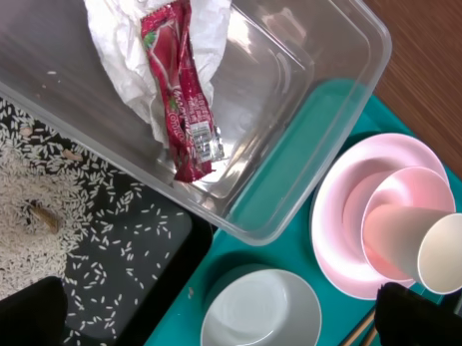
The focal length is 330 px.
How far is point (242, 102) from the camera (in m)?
0.313
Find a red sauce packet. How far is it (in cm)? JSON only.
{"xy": [194, 140], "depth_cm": 26.7}
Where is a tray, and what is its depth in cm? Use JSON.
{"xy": [174, 339], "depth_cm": 32.6}
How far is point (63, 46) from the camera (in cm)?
26.6
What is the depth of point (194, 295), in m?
0.326
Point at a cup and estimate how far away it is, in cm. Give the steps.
Location: (426, 239)
Endpoints: (417, 280), (428, 208)
Apparent size = √((428 - 417)² + (280 - 208)²) = 73 px
Actual size ≈ 6.8 cm
Depth = focal length · actual size / apparent size = 330 · 6.8 / 73 = 30.7 cm
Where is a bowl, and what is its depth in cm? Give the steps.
Location: (262, 319)
Endpoints: (207, 312), (320, 312)
Apparent size = 320 - 207 = 113 px
Actual size ≈ 11.3 cm
Depth = focal length · actual size / apparent size = 330 · 11.3 / 113 = 33.0 cm
